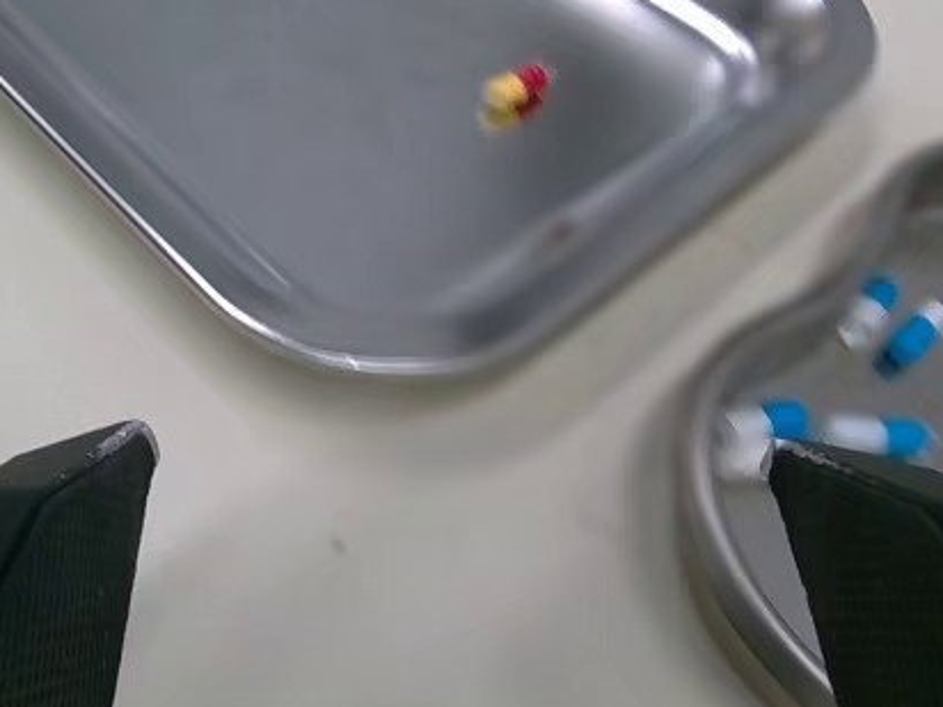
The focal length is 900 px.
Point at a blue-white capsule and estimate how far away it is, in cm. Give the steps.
Position in the image: (896, 438)
Endpoints: (825, 425), (933, 443)
Size in the image = sqrt((933 - 825)^2 + (443 - 425)^2) = 109 px
Actual size: about 2.4 cm
Depth = focal length * actual size / size in the image = 900 * 2.4 / 109 = 19.8 cm
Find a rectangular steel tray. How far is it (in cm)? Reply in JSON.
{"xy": [255, 33], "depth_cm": 24.6}
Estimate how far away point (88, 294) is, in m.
0.20
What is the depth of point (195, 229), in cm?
17.8
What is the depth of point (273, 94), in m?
0.23
